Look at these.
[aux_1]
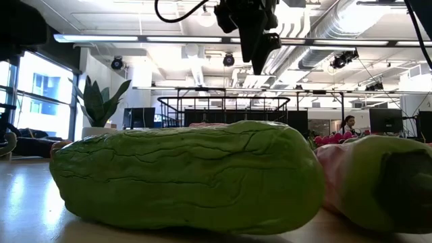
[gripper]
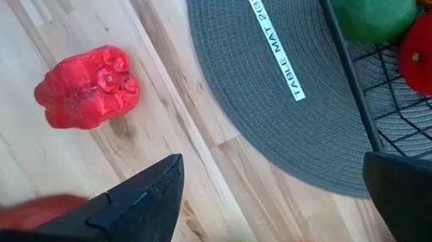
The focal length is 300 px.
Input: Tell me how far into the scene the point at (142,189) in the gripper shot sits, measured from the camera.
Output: 3.1 inches.
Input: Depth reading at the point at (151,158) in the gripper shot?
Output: About 11.8 inches.
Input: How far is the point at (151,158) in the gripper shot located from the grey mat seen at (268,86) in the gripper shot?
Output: Somewhere around 5.2 inches.
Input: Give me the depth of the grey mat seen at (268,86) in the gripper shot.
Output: About 10.5 inches.
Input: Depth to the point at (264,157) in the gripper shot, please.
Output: That's 11.3 inches.
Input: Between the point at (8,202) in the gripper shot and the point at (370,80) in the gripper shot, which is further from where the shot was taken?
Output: The point at (8,202) in the gripper shot is the farther one.
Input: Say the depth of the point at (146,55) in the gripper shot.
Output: It's 10.9 inches away.
